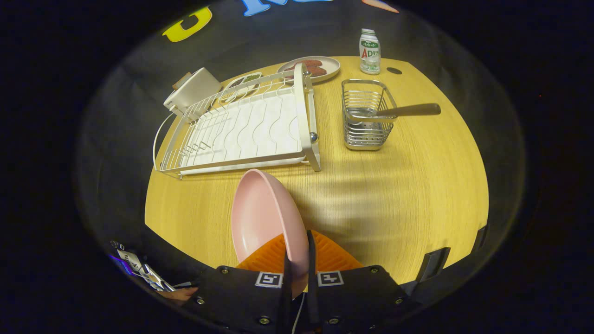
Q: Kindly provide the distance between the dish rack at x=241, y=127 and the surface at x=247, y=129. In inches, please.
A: 0.8 in
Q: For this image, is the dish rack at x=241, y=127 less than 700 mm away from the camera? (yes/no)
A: Yes
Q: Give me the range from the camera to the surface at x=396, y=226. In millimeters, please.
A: 182 mm
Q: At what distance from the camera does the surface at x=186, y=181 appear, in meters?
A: 0.337 m
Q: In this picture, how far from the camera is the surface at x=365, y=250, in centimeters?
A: 17.9 cm
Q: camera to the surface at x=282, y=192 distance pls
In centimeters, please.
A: 13.0 cm
